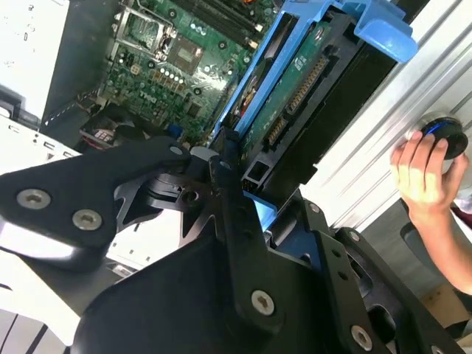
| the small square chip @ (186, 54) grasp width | 4.0 cm |
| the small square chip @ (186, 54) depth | 40.4 cm |
